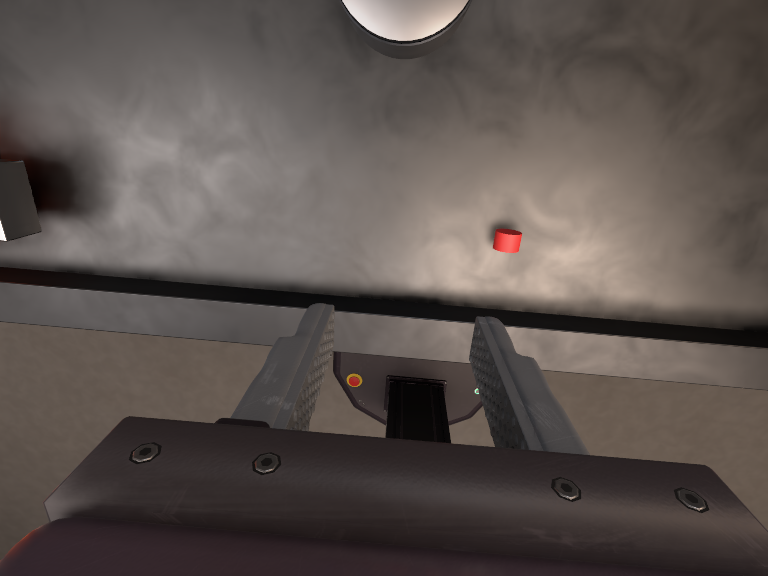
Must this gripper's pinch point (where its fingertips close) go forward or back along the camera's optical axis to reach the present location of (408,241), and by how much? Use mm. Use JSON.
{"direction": "forward", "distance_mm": 253}

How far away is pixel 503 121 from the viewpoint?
0.368 meters

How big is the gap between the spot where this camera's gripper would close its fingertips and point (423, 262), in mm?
267

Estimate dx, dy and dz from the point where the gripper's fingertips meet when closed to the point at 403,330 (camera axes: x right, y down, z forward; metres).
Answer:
(0.012, 0.026, 0.247)

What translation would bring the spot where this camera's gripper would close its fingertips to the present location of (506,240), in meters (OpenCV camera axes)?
(0.111, -0.064, 0.221)

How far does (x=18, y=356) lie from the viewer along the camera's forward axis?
1560 mm

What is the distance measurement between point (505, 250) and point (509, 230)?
0.025 meters

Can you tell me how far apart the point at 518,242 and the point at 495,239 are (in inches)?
0.87

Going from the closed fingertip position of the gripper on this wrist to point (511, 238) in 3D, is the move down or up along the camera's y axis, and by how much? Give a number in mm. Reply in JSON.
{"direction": "up", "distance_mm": 66}

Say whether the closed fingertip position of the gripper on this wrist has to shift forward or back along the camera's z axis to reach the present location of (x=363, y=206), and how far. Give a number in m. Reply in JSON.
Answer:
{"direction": "forward", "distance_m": 0.242}

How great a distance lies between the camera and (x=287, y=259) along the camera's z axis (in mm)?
431

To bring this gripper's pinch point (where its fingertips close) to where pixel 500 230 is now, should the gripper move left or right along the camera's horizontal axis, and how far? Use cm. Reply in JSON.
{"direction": "right", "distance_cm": 10.9}

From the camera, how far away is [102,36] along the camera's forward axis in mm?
361

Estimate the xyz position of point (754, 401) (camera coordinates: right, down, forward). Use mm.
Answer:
(1359, 416, 1448)

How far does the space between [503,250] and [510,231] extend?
0.022 metres

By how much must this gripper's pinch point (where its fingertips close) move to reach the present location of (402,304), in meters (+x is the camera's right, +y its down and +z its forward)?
(0.012, 0.000, 0.269)

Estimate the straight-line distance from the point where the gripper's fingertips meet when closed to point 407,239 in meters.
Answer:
0.262

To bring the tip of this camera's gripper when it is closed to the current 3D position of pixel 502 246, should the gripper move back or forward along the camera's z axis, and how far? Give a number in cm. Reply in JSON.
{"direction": "forward", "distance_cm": 22.5}

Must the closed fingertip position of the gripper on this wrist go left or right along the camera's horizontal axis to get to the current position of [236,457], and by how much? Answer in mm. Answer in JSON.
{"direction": "left", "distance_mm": 33}

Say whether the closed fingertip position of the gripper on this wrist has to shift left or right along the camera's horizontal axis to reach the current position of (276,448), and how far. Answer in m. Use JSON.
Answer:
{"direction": "left", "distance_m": 0.027}
